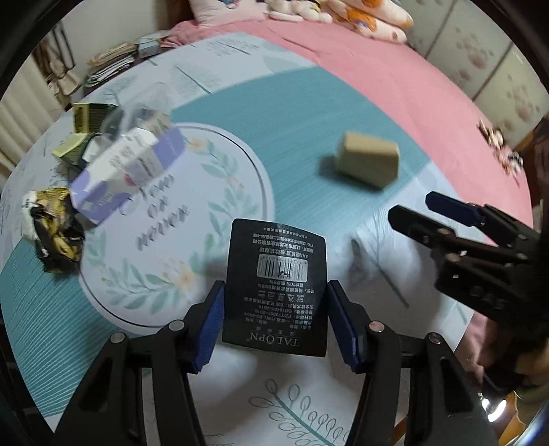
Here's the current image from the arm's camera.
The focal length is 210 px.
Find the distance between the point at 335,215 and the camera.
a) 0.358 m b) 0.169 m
b)
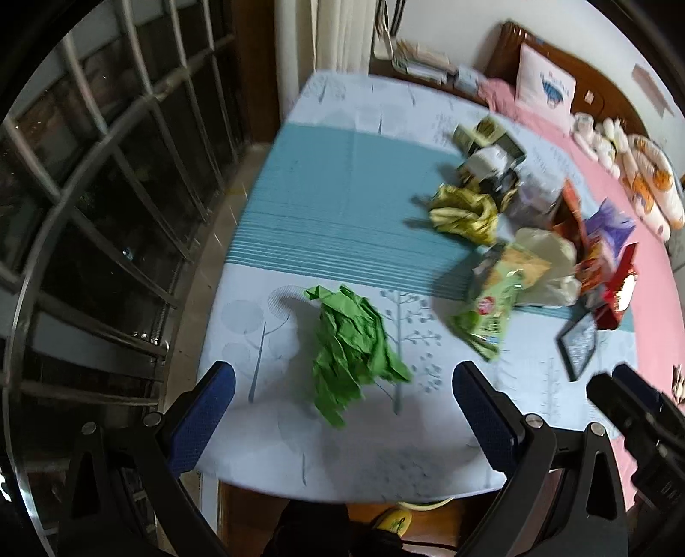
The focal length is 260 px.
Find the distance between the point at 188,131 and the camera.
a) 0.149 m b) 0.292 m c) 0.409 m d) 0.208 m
c)
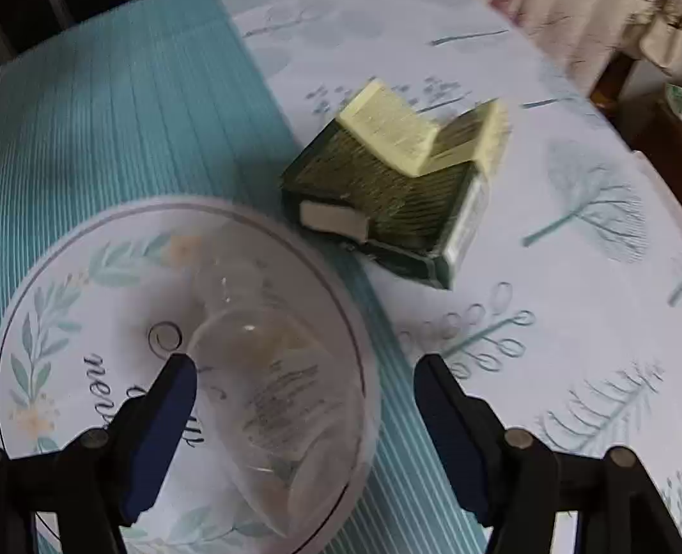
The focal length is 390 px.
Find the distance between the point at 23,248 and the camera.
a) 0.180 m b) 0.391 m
a)
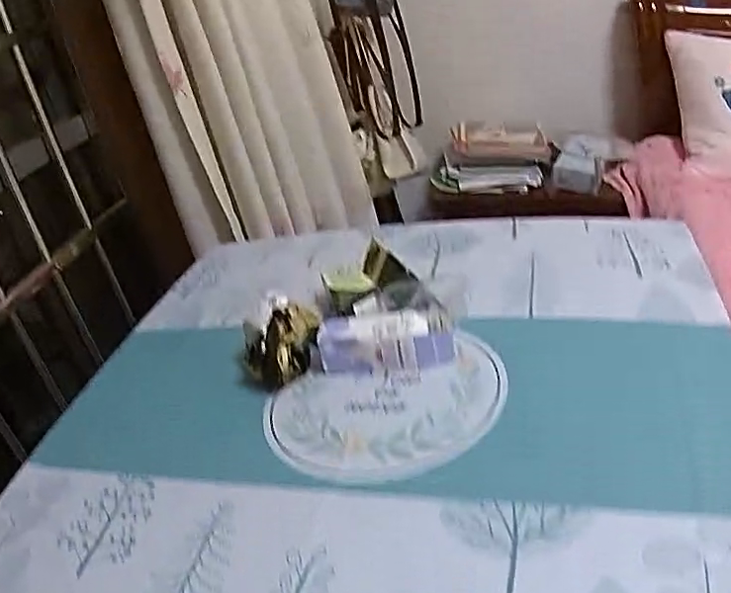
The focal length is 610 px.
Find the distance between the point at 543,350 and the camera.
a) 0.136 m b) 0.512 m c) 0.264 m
b)
